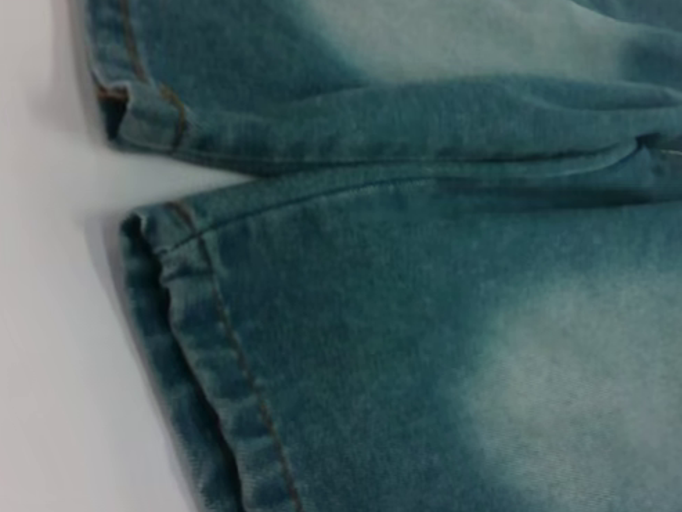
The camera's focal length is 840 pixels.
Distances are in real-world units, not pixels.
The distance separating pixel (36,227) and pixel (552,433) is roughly 7 inches.
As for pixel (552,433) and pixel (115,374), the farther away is pixel (552,433).
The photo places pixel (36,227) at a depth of 8 inches.
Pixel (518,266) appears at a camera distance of 12 inches.
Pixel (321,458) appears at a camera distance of 9 inches.
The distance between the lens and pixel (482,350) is 11 inches.
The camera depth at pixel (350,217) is 10 inches.
